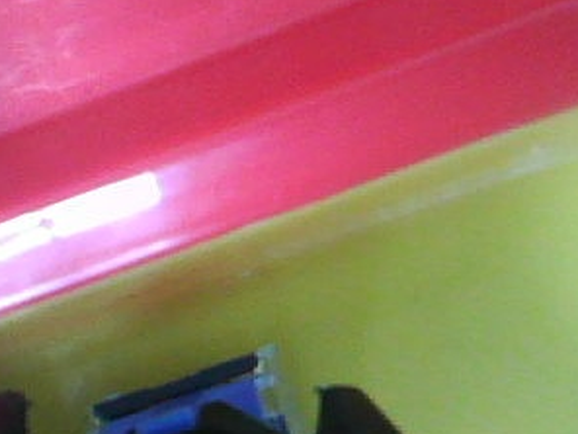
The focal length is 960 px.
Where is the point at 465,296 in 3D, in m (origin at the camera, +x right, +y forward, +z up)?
(0.029, 0.167, -0.013)

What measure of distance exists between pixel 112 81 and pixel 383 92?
1.89 inches

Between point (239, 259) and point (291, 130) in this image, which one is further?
point (239, 259)

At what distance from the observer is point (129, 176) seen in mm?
129

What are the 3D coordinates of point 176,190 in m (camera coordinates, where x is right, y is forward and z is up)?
(-0.015, 0.130, 0.004)

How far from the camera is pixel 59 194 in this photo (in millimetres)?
130

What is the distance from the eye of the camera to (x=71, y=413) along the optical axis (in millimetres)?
162

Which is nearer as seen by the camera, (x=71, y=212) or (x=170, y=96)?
(x=71, y=212)

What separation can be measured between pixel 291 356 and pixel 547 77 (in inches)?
2.48

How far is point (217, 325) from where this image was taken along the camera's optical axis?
163 millimetres

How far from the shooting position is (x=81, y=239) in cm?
12.9

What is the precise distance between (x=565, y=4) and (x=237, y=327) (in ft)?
0.24

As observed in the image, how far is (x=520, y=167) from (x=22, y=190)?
0.08 m

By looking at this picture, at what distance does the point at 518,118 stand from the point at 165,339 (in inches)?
2.69

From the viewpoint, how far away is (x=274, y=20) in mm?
156

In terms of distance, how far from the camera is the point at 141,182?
0.424ft

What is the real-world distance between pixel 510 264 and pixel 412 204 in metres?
0.02

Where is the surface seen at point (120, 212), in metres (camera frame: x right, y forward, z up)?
(-0.023, 0.129, 0.001)

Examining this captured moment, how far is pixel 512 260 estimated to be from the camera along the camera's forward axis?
6.56 inches

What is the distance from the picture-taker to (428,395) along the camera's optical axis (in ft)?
0.55

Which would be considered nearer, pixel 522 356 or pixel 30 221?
pixel 30 221
